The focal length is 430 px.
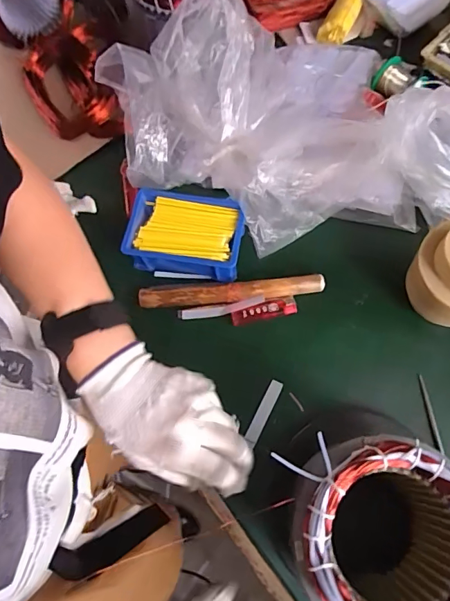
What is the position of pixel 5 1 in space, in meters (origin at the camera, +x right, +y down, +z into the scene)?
(-0.361, -0.493, 0.744)

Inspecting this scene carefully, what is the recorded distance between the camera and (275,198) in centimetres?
57.8

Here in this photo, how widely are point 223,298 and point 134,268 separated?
0.429 feet

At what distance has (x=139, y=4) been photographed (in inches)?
23.70

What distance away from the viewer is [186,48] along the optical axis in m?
0.581

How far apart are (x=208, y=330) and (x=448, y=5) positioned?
724 mm

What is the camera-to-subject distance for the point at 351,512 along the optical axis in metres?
0.459

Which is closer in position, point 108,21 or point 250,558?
point 250,558

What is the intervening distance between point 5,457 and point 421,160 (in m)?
0.514

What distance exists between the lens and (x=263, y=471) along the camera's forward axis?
50.3 centimetres

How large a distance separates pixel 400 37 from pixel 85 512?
84.5 cm

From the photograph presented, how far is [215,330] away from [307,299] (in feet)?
0.424

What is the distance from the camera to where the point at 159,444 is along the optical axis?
1.013ft

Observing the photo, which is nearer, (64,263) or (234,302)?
(64,263)

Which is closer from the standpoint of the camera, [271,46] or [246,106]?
[246,106]

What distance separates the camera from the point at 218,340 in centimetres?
55.8

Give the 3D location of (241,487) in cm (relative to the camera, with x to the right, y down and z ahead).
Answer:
(1.4, 14.6, 33.4)

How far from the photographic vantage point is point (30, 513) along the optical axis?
257 millimetres

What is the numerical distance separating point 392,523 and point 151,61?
0.613m

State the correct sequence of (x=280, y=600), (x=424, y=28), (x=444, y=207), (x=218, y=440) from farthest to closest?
(x=424, y=28)
(x=444, y=207)
(x=280, y=600)
(x=218, y=440)

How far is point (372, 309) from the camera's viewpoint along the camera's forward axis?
1.863 feet

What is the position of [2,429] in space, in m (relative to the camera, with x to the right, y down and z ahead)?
(-0.111, 0.065, 0.222)

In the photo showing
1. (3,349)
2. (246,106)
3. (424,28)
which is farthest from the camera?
(424,28)
